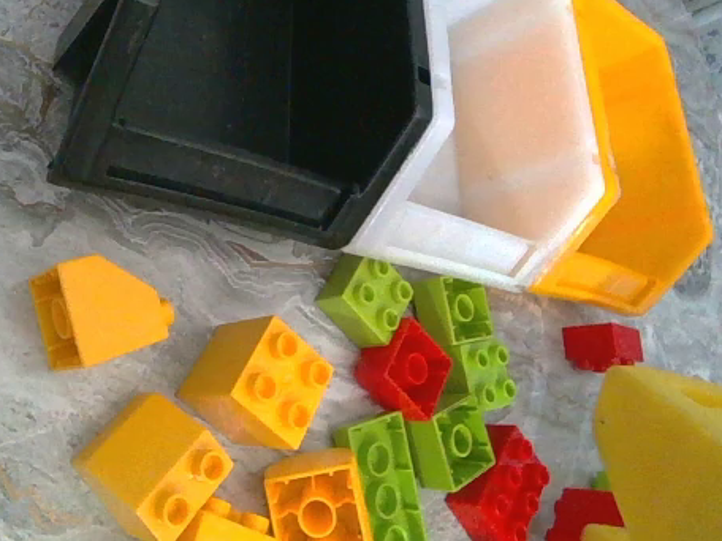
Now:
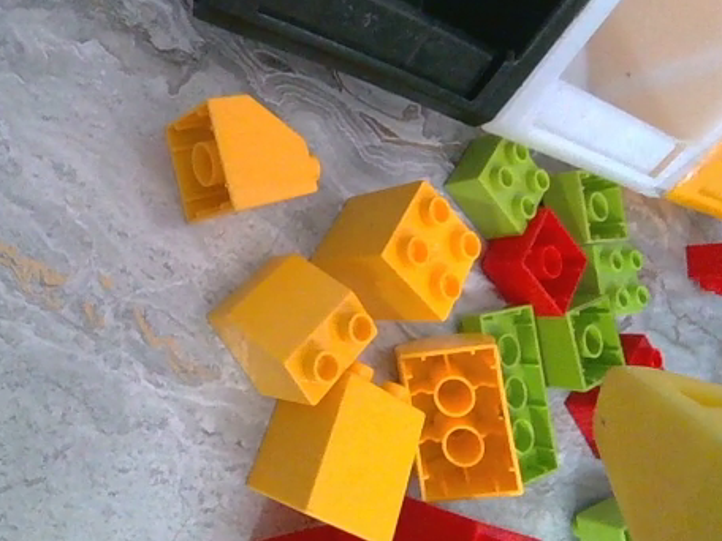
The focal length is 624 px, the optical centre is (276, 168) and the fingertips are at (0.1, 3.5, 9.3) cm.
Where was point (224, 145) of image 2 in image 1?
[73, 307]
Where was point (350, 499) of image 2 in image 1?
out of view
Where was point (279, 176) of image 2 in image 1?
[129, 330]
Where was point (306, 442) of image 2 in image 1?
out of view
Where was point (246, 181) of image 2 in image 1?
[94, 339]
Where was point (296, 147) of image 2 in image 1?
[148, 298]
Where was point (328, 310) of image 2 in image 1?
[180, 453]
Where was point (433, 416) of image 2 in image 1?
[299, 538]
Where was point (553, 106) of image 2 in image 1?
[405, 225]
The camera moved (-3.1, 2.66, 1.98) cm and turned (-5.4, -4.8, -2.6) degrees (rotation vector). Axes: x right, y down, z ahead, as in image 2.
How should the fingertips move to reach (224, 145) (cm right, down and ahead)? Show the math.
Same point in image 1: (73, 307)
Lens distortion: small
With the camera's turn undone = (73, 307) rotated by (5.4, 4.8, 2.6) degrees = (128, 236)
Shift in x = 128 - 224 = -96 px
Pixels from centre = 128 - 276 = -148 px
Depth = (focal length * move right - pixels from centre * move ahead) / shift = (624 * (-3.1) - (-148) * 1.98) / (-96) = (-1934.4 - (-293.04)) / (-96) = -1641.36 / (-96) = 17.1 cm
Right of the camera = (x - centre x) * depth / focal length = (224 - 276) * 17.1 / 624 = -1.4 cm
Down from the camera = (y - centre y) * depth / focal length = (145 - 168) * 17.1 / 624 = -0.6 cm
From the fingertips = (right, down, depth) - fingertips = (-1.4, -0.6, 17.1) - (0.1, 3.5, 9.3) = (-1.5, -4.1, 7.8) cm
Between the fingers? no
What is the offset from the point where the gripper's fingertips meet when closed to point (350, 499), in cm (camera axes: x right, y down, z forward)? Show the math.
Same point in image 1: out of view, so can't triangulate
Estimated depth ~ 16.7 cm
Right of the camera = (x - centre x) * depth / focal length = (350 - 276) * 16.7 / 624 = 2.0 cm
Down from the camera = (y - centre y) * depth / focal length = (499 - 168) * 16.7 / 624 = 8.9 cm
From the fingertips = (right, down, depth) - fingertips = (2.0, 8.9, 16.7) - (0.1, 3.5, 9.3) = (1.9, 5.4, 7.4) cm
Between the fingers? no
